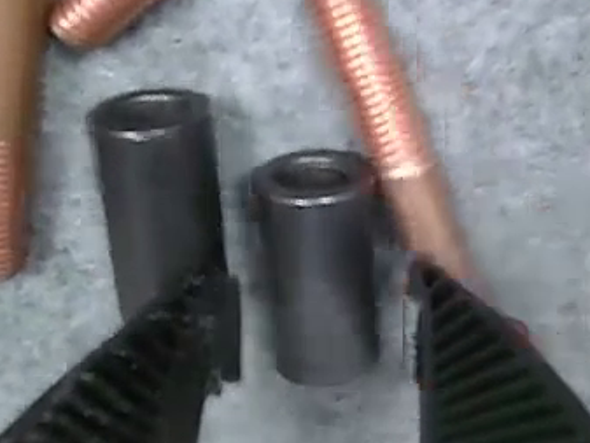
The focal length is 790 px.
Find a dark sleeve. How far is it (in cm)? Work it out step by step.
Position in the image: (319, 256)
Endpoints: (307, 151), (324, 385)
Apparent size = √((324 - 307)² + (385 - 151)²) = 235 px
Real size ≈ 3.7 cm
Depth = focal length · real size / apparent size = 790 · 3.7 / 235 = 12.4 cm
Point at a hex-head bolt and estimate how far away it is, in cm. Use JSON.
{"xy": [7, 39], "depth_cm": 10.6}
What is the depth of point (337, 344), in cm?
12.1
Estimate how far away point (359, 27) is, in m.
0.107
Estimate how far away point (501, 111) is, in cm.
11.4
